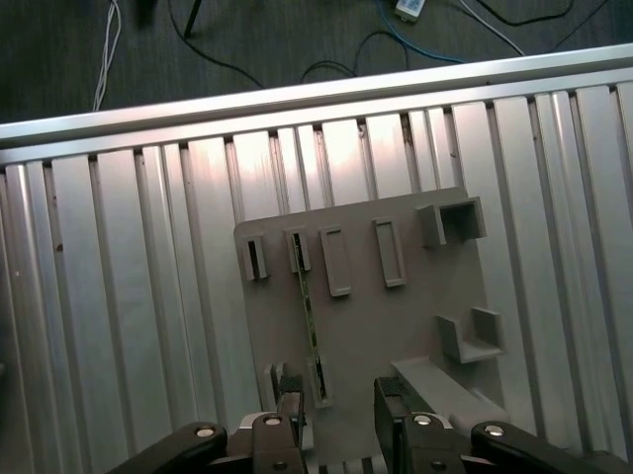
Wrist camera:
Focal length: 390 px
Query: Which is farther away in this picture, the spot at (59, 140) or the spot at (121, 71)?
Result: The spot at (121, 71)
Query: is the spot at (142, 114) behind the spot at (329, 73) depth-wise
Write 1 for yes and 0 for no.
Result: 0
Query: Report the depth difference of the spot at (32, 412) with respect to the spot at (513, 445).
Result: 9.1 in
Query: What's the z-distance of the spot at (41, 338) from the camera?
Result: 13.1 in
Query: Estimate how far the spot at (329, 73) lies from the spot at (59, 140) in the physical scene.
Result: 38.3 in
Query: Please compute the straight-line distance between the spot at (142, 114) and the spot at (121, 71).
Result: 39.7 in
